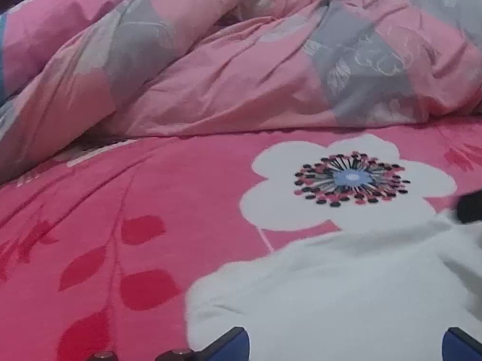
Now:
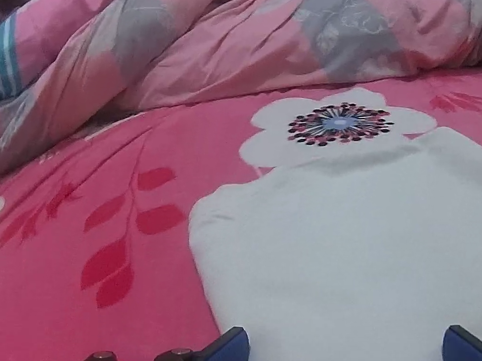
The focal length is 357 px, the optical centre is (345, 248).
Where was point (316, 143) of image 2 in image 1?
[328, 202]
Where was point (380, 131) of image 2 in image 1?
[397, 192]
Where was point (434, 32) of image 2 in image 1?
[449, 77]
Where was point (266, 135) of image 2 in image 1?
[269, 186]
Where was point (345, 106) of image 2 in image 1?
[356, 156]
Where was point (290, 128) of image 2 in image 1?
[297, 180]
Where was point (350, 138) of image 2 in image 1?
[365, 199]
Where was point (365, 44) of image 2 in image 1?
[378, 86]
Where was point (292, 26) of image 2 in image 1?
[301, 60]
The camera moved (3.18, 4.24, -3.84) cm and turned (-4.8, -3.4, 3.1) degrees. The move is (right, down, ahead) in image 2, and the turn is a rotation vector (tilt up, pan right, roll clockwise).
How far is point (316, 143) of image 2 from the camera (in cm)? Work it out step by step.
Same point in image 1: (328, 202)
Lens distortion: small
Without the rotation = (328, 202) rotated by (4.8, 3.4, -3.1) degrees = (346, 172)
Shift in x = 346 - 316 = 30 px
Pixels from centre = 346 - 345 = 1 px
Depth = (focal length * move right - pixels from centre * move ahead) / shift = (357 * 3.18 - 1 * (-3.84)) / 30 = (1135.26 - (-3.84)) / 30 = 1139.1 / 30 = 38.0 cm
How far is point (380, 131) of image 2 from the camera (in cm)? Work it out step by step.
Same point in image 1: (397, 192)
Lens distortion: too large to triangulate
Estimated depth ~ 39.9 cm
